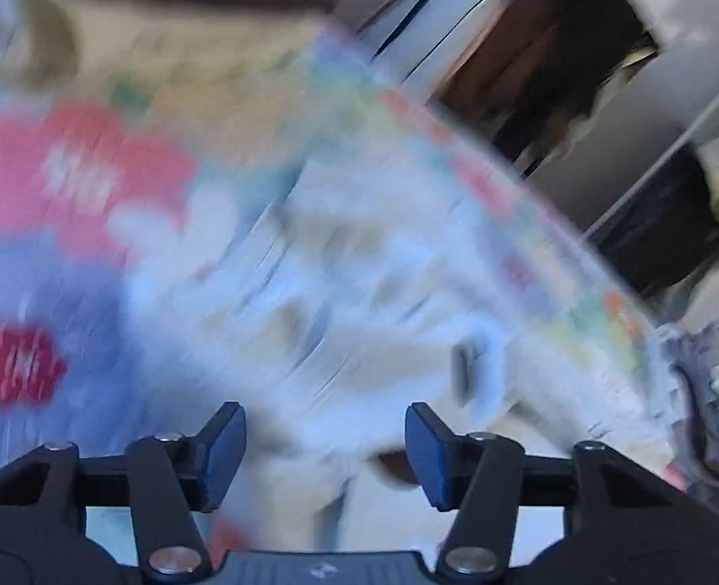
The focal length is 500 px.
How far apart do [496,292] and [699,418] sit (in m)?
0.434

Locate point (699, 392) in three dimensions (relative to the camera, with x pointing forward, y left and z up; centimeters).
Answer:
(63.0, -52.0, -14.8)

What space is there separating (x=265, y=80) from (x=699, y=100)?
1485 millimetres

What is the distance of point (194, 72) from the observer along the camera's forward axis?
0.439 meters

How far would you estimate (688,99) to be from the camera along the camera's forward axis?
1299 mm

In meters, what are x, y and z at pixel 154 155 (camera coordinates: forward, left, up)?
(0.329, 0.144, 0.098)

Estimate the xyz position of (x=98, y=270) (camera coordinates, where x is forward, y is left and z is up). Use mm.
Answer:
(246, 139, 12)

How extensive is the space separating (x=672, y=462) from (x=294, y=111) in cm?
69.9

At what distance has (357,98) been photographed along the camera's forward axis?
0.716 meters

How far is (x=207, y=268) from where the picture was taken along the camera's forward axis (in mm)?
295

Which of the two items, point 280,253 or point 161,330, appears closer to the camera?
point 161,330

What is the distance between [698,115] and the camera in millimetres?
1178

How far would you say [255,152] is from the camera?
0.424 meters

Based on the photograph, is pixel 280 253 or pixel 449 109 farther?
pixel 449 109

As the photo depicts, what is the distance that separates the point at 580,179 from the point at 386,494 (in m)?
1.438

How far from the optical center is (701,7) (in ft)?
3.789

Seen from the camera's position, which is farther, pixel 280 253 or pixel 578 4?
pixel 578 4

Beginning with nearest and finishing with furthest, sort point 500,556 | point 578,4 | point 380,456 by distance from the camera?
point 500,556
point 380,456
point 578,4

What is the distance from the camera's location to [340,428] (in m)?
0.281

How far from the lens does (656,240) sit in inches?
49.83

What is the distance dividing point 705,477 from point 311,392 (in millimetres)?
662

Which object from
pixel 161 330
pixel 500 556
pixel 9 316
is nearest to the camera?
pixel 500 556

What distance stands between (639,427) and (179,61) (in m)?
0.699
